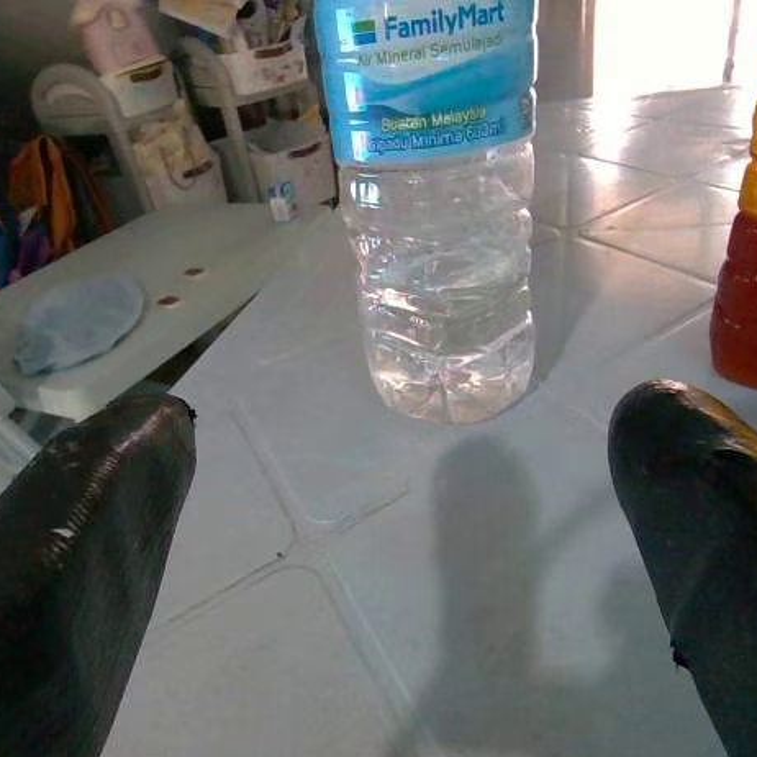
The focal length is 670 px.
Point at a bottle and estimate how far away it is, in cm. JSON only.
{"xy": [426, 77], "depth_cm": 17.9}
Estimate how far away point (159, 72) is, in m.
1.396
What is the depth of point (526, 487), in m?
0.209
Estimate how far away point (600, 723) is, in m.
0.145
